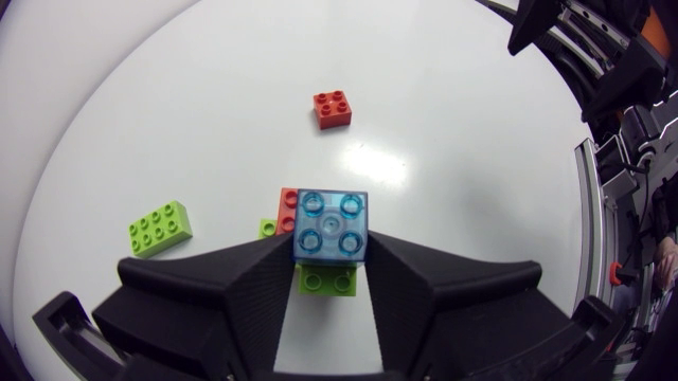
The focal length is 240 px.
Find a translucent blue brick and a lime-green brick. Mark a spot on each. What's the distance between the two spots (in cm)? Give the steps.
Translucent blue brick: pixel (331, 221), depth ≈ 9.8 cm
Lime-green brick: pixel (267, 223), depth ≈ 15.2 cm
Difference in the image plane ≈ 4.3 cm
Depth difference = 15.2 - 9.8 = 5.4 cm
Total distance = √(difference in the image plane² + depth difference²) = √(4.3² + 5.4²) = 6.9 cm
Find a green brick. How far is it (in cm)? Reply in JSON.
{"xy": [161, 229], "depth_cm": 16.6}
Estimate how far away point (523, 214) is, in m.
0.195
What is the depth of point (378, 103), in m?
0.257
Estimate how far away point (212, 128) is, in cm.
24.0
